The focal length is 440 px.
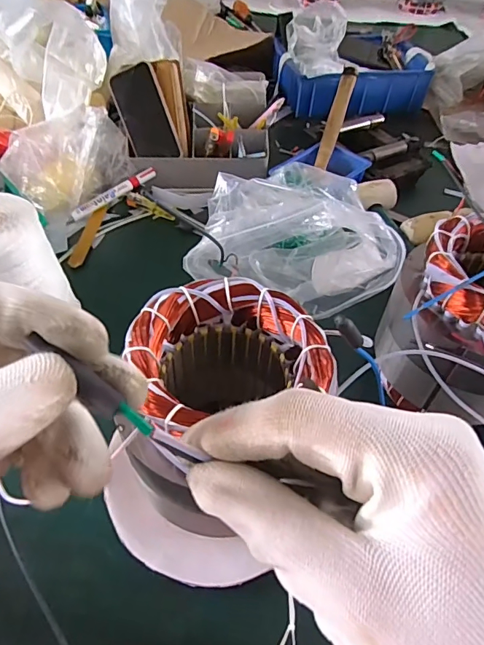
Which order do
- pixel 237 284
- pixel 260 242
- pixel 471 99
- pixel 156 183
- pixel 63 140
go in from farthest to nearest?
pixel 471 99
pixel 156 183
pixel 63 140
pixel 260 242
pixel 237 284

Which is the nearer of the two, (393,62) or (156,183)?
(156,183)

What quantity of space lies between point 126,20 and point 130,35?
2.3 cm

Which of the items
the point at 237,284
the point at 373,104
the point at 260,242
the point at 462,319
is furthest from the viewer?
the point at 373,104

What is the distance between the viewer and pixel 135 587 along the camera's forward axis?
1.175 feet

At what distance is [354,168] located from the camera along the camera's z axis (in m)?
0.71

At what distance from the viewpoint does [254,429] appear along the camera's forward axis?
0.465ft

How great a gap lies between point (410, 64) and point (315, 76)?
26.3 cm

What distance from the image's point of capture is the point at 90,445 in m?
0.16

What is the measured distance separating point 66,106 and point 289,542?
728mm

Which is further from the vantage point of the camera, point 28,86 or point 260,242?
point 28,86

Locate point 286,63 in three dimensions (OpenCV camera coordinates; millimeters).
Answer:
(91, -526, 902)

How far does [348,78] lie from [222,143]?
0.893ft

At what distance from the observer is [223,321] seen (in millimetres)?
348

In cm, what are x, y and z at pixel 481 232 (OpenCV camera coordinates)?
(22.2, -8.3, 41.2)

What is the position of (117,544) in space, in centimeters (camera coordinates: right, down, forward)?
(-10.5, 18.9, 37.7)

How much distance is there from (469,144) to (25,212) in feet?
2.67

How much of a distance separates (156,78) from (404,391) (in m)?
0.58

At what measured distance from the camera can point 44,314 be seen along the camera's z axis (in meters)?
0.14

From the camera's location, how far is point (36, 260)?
0.44m

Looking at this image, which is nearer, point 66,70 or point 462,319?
point 462,319

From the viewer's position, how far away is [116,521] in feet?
1.26

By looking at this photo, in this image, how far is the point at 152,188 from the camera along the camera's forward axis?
70.9 centimetres
